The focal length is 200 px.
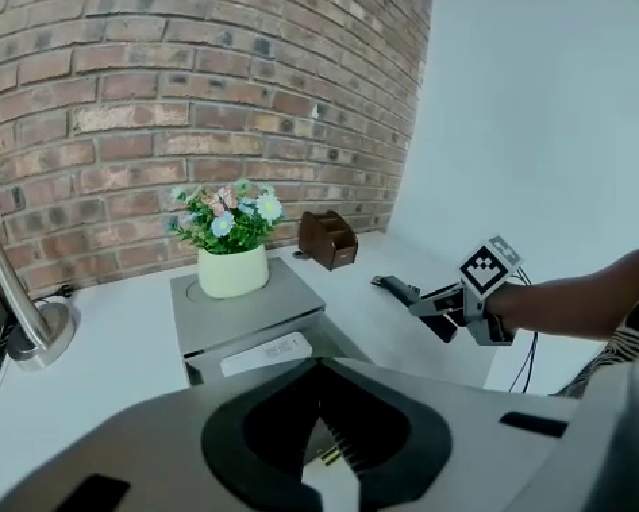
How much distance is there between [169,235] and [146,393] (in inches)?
13.28

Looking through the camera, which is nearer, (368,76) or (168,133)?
(168,133)

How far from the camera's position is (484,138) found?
1.923ft

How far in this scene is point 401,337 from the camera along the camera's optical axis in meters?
0.373

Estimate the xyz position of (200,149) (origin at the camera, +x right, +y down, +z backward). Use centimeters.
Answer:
(-25.3, -23.0, -37.2)

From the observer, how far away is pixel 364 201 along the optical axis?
0.788m

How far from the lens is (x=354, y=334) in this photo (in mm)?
364

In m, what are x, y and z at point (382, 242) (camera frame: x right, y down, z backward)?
(0.262, -0.056, -0.819)

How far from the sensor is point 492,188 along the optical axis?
614 mm

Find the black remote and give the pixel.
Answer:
(397, 287)

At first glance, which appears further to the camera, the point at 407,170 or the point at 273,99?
the point at 407,170

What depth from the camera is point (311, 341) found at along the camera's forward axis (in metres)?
0.326

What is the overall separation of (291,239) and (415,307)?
42.3 cm

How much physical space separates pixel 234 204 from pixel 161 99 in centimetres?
29.8

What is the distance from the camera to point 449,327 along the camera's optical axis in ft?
1.052

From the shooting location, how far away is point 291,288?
37.8 cm

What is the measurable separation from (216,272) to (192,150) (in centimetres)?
27.9

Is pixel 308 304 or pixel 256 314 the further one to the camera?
pixel 308 304
